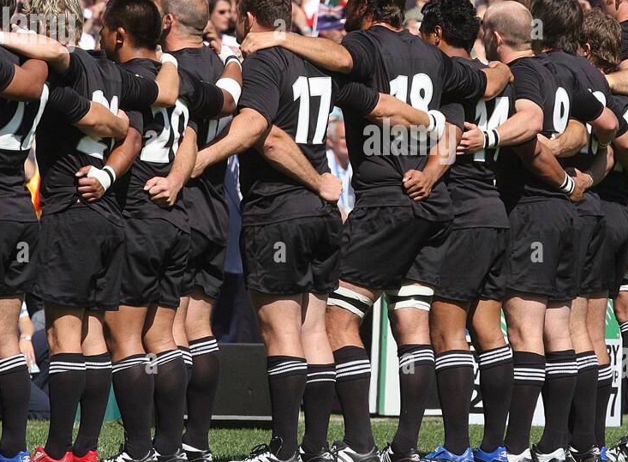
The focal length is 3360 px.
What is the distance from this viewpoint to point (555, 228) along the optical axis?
15.7 m

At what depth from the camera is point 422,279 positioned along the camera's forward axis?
50.3 ft

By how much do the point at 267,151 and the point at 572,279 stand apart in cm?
181

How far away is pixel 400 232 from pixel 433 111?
607 millimetres

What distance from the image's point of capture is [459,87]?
15.5m

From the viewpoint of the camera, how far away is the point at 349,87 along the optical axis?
15.0 m

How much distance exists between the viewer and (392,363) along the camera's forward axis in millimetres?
21087

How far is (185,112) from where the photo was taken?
15220 millimetres

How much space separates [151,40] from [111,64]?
540mm

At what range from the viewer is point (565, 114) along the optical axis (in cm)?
1577

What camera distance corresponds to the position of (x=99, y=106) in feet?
47.0

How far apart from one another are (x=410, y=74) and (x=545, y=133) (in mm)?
852

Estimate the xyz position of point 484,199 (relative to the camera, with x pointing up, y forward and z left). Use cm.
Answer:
(15, 1563, -79)

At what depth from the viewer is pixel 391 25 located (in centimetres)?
1551

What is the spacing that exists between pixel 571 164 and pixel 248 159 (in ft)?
6.03

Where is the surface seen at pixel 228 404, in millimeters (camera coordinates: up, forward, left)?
(-1023, 19883, 506)

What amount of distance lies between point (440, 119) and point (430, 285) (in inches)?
30.2

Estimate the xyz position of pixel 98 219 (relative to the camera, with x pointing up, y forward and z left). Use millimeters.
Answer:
(52, 14502, 926)
